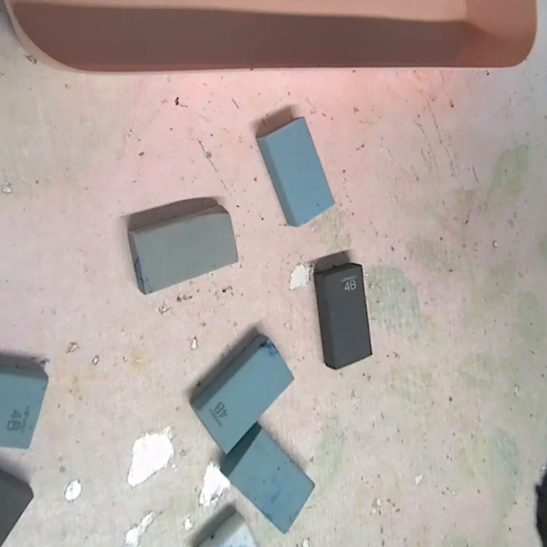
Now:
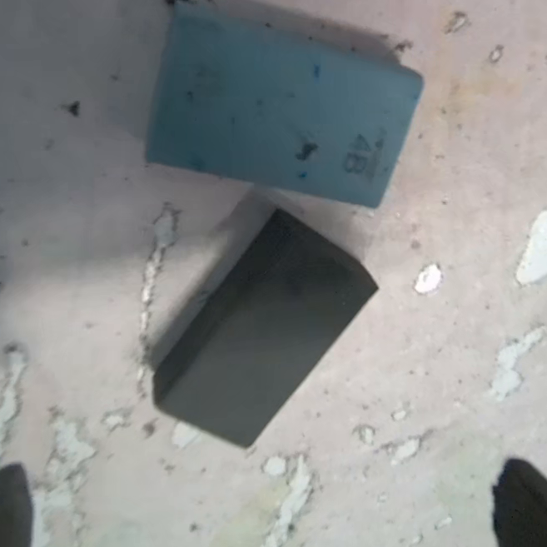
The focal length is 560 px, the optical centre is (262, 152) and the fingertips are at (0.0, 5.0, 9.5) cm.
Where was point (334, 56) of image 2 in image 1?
out of view
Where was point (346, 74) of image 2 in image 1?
[7, 380]
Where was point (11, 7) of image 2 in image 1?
out of view
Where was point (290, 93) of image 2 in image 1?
out of view
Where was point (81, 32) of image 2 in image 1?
out of view
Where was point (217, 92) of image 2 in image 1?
out of view
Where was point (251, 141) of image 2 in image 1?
out of view
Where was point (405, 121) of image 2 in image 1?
[40, 400]
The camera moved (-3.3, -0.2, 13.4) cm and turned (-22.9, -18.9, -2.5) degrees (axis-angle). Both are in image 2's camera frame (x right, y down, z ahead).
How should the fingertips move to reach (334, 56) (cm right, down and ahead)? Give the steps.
Match in image 1: out of view, so can't triangulate
Depth by eye: about 9.0 cm
Right of the camera = (x - centre x) * depth / focal length = (334 - 262) * 9.0 / 560 = 1.2 cm
Down from the camera = (y - centre y) * depth / focal length = (56 - 152) * 9.0 / 560 = -1.5 cm
From the fingertips = (right, down, depth) - fingertips = (1.2, -1.5, 9.0) - (0.0, 5.0, 9.5) = (1.2, -6.5, -0.5) cm
Would the fingertips close on that exact spot? no
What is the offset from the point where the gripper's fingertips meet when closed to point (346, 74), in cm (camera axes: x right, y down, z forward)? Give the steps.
Match in image 1: (7, 380)
Lens distortion: small
Corrected for the turn = (7, 380) rotated by (22.9, 18.9, 2.5) degrees = (215, 129)
Shift in x = 215 - 346 = -131 px
Pixels from centre = 215 - 262 = -47 px
Depth = (focal length * move right - pixels from centre * move ahead) / shift = (560 * (-3.3) - (-47) * 13.4) / (-131) = (-1848 - (-629.8)) / (-131) = -1218.2 / (-131) = 9.3 cm
Right of the camera = (x - centre x) * depth / focal length = (346 - 262) * 9.3 / 560 = 1.4 cm
Down from the camera = (y - centre y) * depth / focal length = (74 - 152) * 9.3 / 560 = -1.3 cm
From the fingertips = (right, down, depth) - fingertips = (1.4, -1.3, 9.3) - (0.0, 5.0, 9.5) = (1.4, -6.3, -0.2) cm
Would the fingertips close on that exact spot? no
